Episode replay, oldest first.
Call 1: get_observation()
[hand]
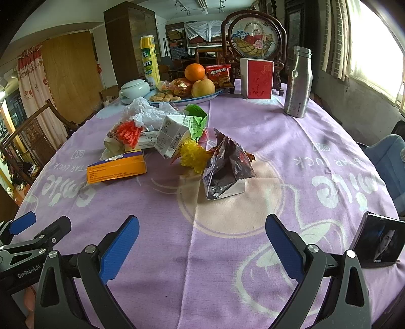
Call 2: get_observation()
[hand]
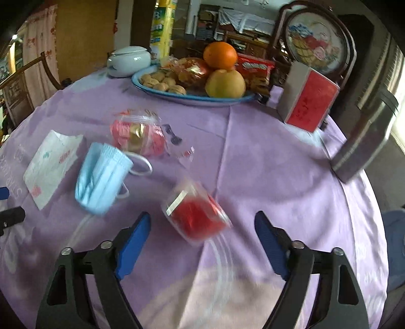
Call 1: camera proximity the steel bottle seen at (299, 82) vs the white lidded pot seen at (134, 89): the steel bottle
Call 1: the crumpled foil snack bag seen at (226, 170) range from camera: 186 millimetres
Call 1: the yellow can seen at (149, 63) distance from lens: 525 millimetres
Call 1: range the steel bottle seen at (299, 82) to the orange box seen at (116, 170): 470 millimetres
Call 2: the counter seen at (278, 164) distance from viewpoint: 205 millimetres
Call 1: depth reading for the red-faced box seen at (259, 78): 420 millimetres
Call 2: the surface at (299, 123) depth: 292 millimetres
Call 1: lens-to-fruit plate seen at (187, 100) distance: 431 millimetres
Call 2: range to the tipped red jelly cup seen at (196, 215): 99 millimetres
